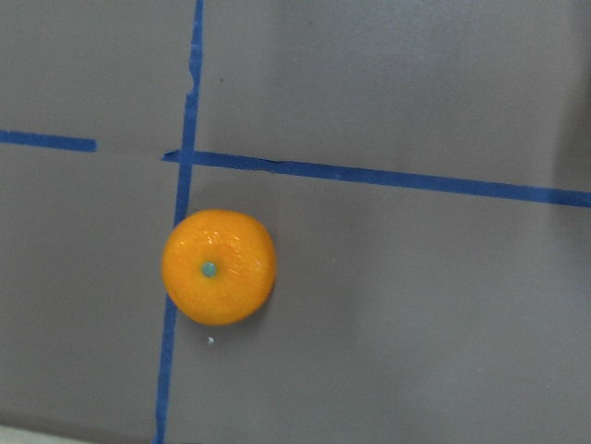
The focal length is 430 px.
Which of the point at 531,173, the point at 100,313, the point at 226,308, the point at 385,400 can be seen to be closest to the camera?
the point at 226,308

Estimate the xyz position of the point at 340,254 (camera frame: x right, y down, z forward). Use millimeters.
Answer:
(31, 24, 305)

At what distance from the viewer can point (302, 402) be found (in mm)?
314

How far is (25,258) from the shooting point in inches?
13.24

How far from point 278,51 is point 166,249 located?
0.518 feet

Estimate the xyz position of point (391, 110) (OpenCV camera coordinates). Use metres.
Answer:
(0.066, -0.076, 0.295)

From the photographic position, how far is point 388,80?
294mm

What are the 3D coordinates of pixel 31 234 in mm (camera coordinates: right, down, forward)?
(-208, 11, 334)

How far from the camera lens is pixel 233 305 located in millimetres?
264

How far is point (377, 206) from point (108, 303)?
217 millimetres

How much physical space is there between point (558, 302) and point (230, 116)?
261 mm

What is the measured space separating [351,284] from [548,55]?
202mm

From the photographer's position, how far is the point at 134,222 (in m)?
0.323

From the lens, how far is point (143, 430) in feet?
1.083

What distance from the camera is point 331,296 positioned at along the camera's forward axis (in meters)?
0.307

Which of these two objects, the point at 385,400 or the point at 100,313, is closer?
the point at 385,400

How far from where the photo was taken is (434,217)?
0.296 meters

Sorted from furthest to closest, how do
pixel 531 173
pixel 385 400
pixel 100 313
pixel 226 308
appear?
pixel 100 313
pixel 385 400
pixel 531 173
pixel 226 308

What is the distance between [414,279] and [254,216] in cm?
12.2

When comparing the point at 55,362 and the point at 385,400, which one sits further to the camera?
the point at 55,362

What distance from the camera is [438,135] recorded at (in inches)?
11.50

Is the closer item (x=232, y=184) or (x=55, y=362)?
(x=232, y=184)

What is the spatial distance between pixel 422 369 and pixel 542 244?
118mm
